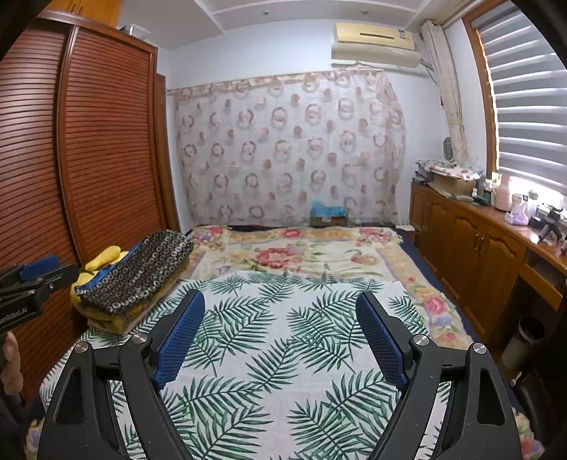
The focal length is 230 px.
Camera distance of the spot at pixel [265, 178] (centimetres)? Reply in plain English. The spot at pixel [265, 178] sits 215.2 centimetres from the camera.
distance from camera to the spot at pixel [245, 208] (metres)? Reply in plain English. The camera sees the spot at pixel [245, 208] at a depth of 2.268 metres.
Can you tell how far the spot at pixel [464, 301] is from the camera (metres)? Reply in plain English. Seen from the camera, the spot at pixel [464, 301] lies at a depth of 1.113 metres.
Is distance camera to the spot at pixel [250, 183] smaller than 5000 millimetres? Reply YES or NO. YES
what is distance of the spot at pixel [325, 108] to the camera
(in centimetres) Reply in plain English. The spot at pixel [325, 108] sits 187.1 centimetres from the camera.
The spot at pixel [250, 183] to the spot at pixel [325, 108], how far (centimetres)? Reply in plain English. A straight line from the spot at pixel [250, 183] to the spot at pixel [325, 108] would be 103.0 centimetres long.
